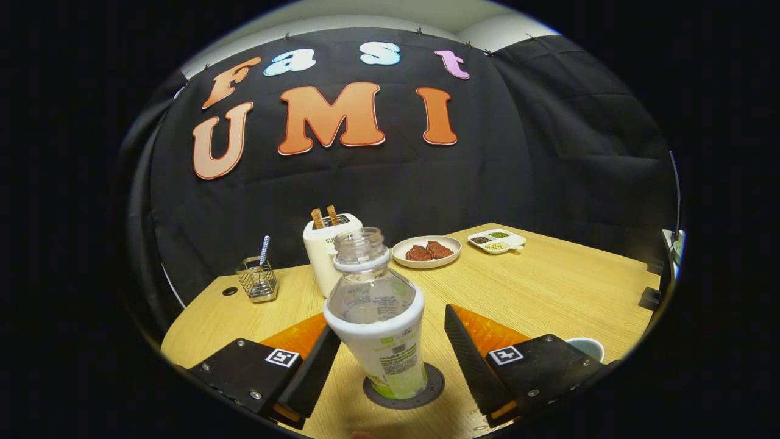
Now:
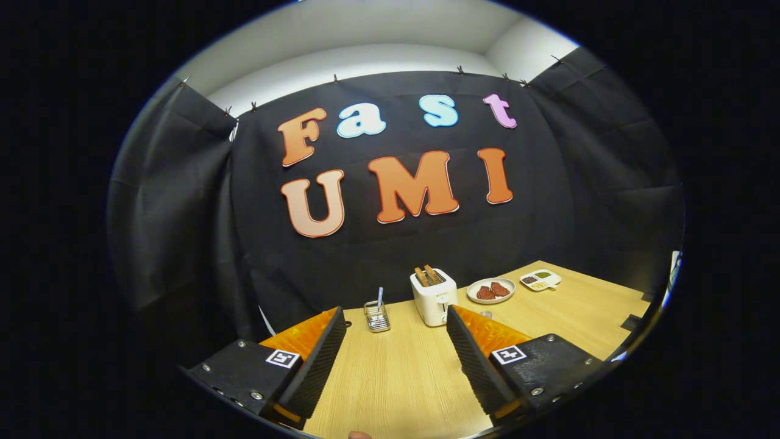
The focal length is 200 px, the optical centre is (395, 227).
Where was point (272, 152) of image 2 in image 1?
[199, 99]
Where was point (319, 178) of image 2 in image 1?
[228, 113]
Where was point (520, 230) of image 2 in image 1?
[466, 181]
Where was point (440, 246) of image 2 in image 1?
[358, 189]
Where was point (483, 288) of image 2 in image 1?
[416, 247]
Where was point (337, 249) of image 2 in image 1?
[232, 192]
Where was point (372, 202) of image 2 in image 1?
[278, 133]
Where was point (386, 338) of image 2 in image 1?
[269, 310]
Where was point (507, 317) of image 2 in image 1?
[452, 287]
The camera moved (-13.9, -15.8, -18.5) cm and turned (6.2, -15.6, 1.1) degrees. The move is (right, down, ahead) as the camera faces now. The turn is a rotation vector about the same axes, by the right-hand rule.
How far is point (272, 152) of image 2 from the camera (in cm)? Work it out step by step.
Match in image 1: (199, 99)
Lens distortion: too large to triangulate
Depth by eye ≈ 75.0 cm
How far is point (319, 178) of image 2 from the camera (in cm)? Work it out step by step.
Match in image 1: (228, 113)
Lens distortion: too large to triangulate
Depth by eye ≈ 76.2 cm
